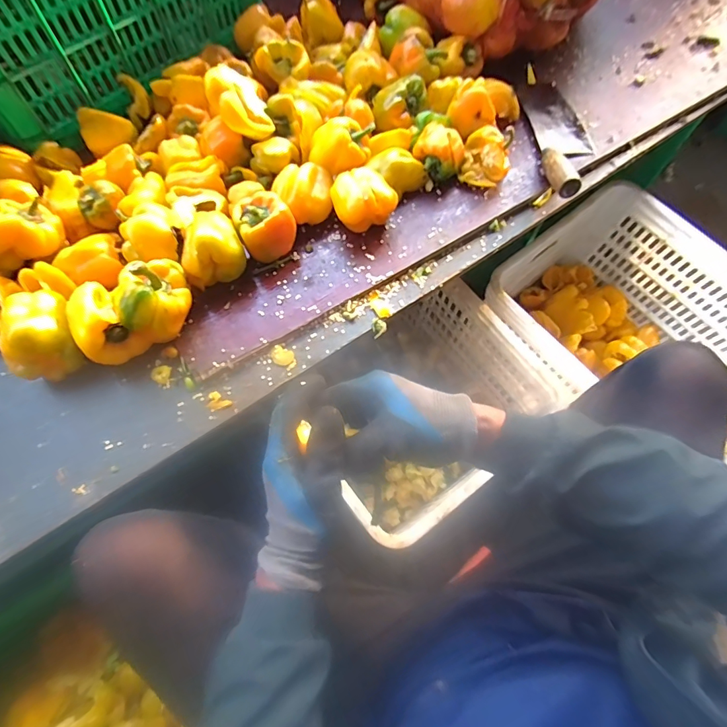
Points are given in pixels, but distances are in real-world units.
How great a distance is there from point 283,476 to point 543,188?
0.57 m

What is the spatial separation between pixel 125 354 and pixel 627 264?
89.6 centimetres

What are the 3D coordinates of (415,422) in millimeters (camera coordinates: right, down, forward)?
(42, 49, 339)

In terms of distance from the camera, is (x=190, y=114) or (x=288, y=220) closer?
(x=288, y=220)

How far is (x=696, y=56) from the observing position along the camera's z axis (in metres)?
0.72

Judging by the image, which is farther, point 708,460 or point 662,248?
point 662,248

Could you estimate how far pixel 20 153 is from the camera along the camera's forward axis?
1.979ft

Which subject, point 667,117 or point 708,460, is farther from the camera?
point 667,117

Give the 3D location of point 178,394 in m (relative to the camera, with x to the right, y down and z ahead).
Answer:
(-0.228, 0.039, 0.507)

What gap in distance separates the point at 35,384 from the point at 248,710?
454mm

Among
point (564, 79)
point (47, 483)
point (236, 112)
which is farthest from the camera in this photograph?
point (564, 79)

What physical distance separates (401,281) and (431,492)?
0.37 meters

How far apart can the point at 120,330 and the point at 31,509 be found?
0.717ft

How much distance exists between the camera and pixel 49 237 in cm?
53.1

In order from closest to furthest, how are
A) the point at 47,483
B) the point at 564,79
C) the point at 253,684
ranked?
the point at 253,684
the point at 47,483
the point at 564,79

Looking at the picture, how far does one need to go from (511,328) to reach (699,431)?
296mm

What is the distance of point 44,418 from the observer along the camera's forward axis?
0.49 metres

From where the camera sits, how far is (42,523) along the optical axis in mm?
432

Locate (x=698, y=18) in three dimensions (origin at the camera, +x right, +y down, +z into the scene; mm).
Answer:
(557, -571, 742)

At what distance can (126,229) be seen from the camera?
497 millimetres

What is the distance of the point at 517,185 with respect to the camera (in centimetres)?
63.7

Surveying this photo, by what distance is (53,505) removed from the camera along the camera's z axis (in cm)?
44.1

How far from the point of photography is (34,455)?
47.0 cm
